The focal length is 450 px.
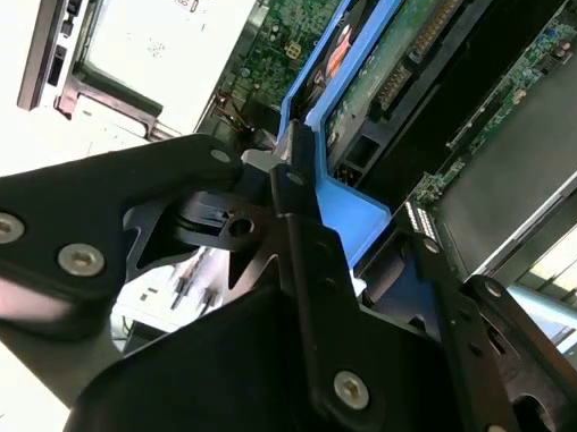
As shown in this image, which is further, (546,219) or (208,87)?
(546,219)

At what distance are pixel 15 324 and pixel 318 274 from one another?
48 millimetres

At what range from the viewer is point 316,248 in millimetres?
89

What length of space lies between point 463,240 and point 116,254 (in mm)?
366

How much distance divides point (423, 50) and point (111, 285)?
0.095m

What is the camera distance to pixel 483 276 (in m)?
0.121

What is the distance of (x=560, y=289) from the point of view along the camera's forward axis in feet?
1.854

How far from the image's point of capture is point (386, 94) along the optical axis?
124mm

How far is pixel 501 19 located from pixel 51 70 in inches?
9.94

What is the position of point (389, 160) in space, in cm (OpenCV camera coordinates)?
(3.0, -1.6, 13.1)

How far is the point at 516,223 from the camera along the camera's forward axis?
0.331m

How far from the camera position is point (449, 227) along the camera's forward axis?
0.431 m

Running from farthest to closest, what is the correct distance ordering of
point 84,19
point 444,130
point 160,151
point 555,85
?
point 555,85
point 84,19
point 444,130
point 160,151

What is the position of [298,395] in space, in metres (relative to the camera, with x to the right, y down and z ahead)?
(0.001, 0.025, 0.064)

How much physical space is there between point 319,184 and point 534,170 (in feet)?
0.947

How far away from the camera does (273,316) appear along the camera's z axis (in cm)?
7.9

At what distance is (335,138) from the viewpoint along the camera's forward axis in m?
0.143

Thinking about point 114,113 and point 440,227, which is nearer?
point 114,113

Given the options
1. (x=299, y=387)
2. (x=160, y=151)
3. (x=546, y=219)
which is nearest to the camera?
(x=299, y=387)

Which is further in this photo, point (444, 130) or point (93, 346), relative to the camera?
point (444, 130)

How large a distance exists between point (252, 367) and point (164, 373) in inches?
0.52

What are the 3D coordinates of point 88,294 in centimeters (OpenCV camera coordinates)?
(-2.8, 1.1, 6.5)

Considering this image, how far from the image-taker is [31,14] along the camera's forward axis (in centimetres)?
24.5
